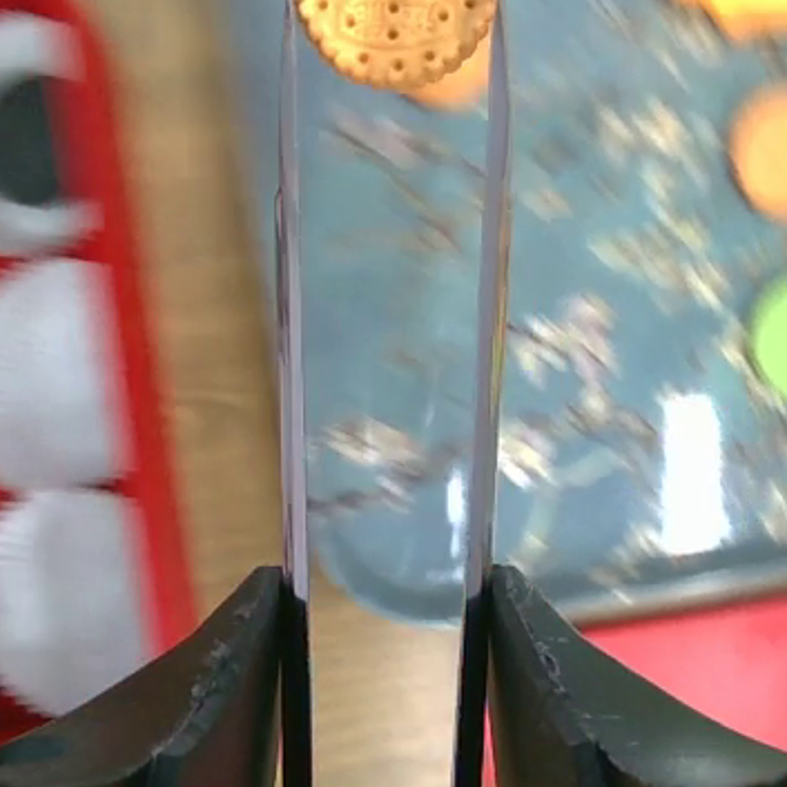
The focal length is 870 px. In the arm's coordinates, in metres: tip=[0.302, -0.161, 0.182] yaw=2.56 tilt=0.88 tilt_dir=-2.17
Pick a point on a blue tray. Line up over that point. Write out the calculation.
Blue tray: at (661, 487)
Spot straight below the gripper: (385, 529)
Gap right in the image ≈ 0.103 m
Gap up in the image ≈ 0.015 m
Image right, in the arm's axes = (cos(yaw), sin(yaw)) = (cos(2.56), sin(2.56)) = (-0.836, 0.549)
Image up, in the arm's axes = (-sin(yaw), cos(yaw)) = (-0.549, -0.836)
Move = gap right · image right + gap up · image up = 0.103 · (-0.836, 0.549) + 0.015 · (-0.549, -0.836) = (-0.094, 0.044) m
New position = tip + move = (0.302, -0.161) + (-0.094, 0.044) = (0.208, -0.117) m
Length of the move = √((-0.094)² + 0.044²) = 0.104 m
Lined up before the move (within 0.02 m)? 0.104 ≥ 0.02, so no
